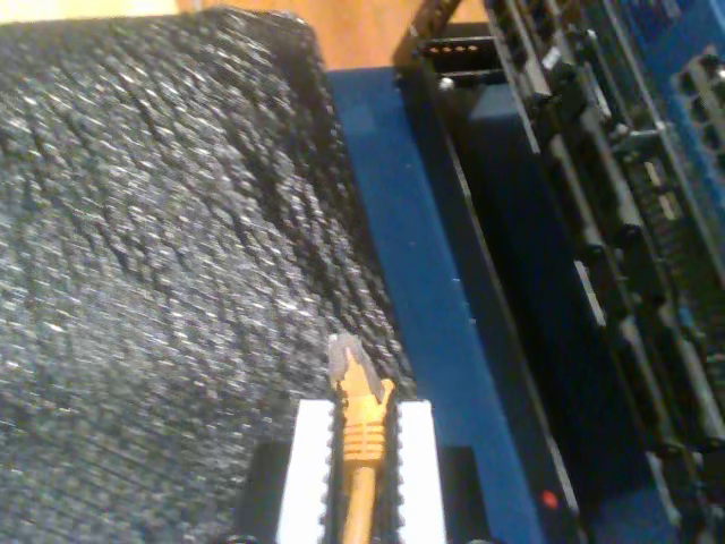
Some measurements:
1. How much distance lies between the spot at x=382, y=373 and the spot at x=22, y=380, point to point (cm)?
20.6 centimeters
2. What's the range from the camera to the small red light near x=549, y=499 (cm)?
46.1 centimeters
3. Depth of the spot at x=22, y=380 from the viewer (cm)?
36.5 centimeters
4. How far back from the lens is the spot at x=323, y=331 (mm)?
434 millimeters
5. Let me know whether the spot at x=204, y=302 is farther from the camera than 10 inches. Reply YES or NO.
YES
